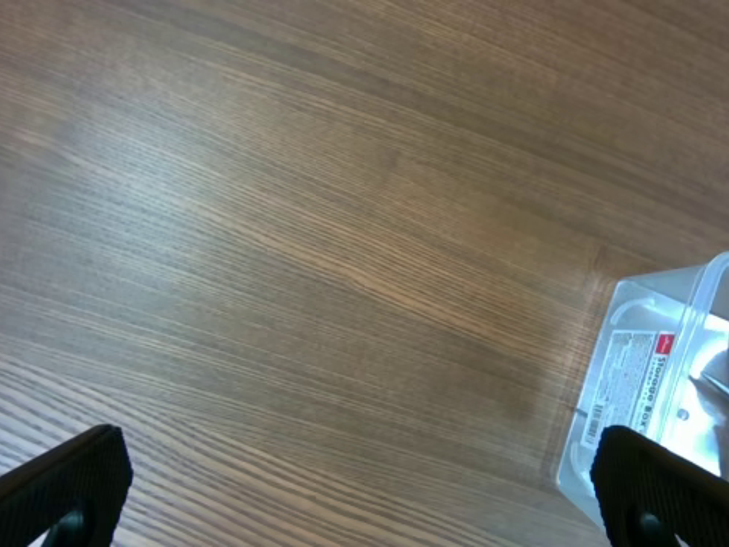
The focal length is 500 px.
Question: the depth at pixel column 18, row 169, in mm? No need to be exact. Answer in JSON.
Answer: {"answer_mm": 312}

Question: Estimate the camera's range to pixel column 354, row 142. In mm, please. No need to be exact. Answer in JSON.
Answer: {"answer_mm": 342}

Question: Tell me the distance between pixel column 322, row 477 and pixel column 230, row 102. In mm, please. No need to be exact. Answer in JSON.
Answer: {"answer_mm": 258}

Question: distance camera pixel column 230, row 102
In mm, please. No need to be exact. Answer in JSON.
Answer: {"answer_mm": 332}

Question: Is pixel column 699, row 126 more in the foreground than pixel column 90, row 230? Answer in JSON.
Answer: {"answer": false}

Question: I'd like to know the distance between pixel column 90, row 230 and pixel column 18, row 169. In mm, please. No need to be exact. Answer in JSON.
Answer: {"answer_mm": 59}

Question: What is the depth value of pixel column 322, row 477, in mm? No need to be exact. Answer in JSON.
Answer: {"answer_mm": 326}

